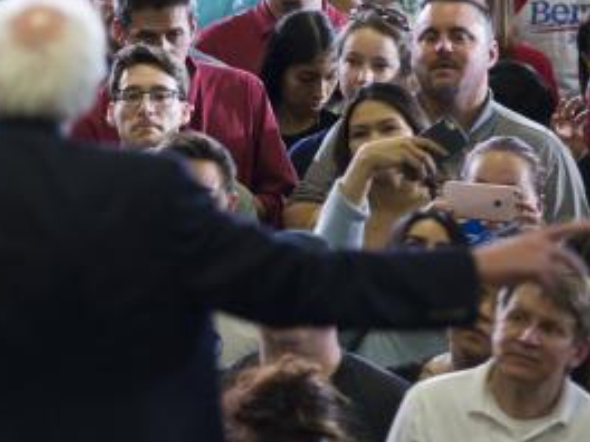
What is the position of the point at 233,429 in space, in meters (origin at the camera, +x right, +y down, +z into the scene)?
(-0.13, 0.46, 12.45)

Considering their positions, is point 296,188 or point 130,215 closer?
point 130,215

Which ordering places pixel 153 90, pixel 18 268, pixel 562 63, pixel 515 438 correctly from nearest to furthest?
1. pixel 18 268
2. pixel 515 438
3. pixel 153 90
4. pixel 562 63

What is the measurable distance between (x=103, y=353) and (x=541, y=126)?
7044 mm

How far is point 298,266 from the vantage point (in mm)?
9929

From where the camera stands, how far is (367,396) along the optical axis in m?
13.1

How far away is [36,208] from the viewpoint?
993 cm

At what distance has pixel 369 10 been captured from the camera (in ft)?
57.7

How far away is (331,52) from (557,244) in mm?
7721

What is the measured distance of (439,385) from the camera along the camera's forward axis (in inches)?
503

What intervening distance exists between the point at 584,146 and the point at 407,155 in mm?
2887

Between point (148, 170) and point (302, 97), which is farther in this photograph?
point (302, 97)

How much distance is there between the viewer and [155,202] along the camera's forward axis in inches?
391

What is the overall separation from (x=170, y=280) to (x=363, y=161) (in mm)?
4431

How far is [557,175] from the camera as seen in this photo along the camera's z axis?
629 inches

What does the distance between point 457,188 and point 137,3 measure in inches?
115

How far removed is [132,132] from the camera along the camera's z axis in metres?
15.9

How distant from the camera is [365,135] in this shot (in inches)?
628

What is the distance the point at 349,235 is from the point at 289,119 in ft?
11.3

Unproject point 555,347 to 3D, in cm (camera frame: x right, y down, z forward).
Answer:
(57, 28, 1257)

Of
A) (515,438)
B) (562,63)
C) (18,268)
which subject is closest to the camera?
(18,268)

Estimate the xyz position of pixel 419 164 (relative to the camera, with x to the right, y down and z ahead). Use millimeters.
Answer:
(312, -144, 14415)

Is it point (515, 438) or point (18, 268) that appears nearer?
point (18, 268)
